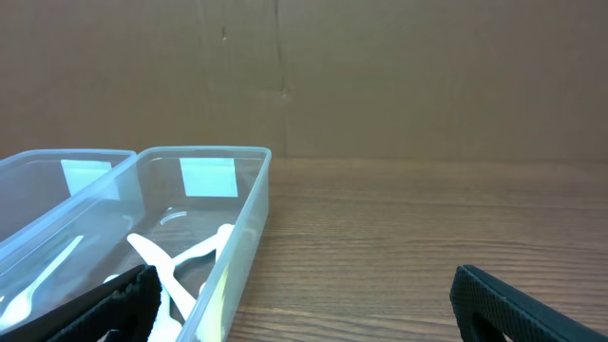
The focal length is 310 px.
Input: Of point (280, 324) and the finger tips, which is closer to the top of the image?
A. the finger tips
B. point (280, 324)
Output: A
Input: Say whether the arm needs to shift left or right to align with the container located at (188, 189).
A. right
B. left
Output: B
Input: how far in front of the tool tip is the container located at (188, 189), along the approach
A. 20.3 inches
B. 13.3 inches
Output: B
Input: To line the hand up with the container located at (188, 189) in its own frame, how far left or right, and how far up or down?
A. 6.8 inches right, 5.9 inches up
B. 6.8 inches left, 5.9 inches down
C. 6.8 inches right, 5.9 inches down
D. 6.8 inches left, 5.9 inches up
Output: B
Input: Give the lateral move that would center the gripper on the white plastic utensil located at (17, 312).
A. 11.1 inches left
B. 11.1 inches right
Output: A
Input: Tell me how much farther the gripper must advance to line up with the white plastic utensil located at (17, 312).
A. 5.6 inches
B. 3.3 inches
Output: A
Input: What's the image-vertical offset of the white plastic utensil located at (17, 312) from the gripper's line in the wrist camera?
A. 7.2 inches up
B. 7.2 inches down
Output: B
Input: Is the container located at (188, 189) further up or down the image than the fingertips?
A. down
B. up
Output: B
